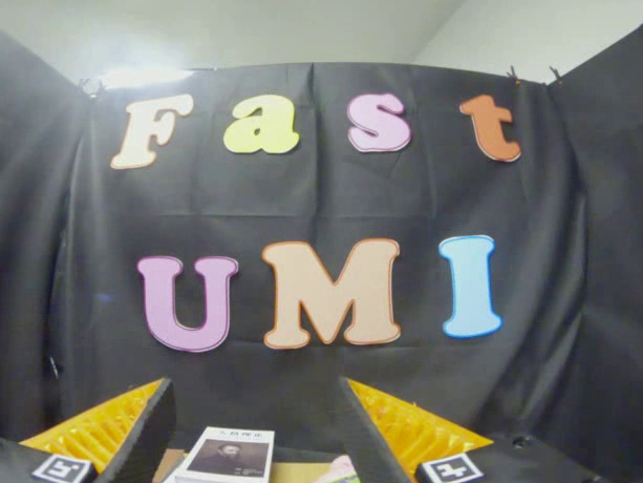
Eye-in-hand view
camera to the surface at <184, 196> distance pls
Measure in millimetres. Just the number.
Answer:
966
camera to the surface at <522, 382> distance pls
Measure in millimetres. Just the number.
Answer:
771
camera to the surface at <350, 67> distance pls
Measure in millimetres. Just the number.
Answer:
1103
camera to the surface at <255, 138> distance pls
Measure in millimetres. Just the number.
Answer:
1014
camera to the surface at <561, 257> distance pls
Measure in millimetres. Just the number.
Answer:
859
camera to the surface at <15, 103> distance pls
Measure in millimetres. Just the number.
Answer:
706
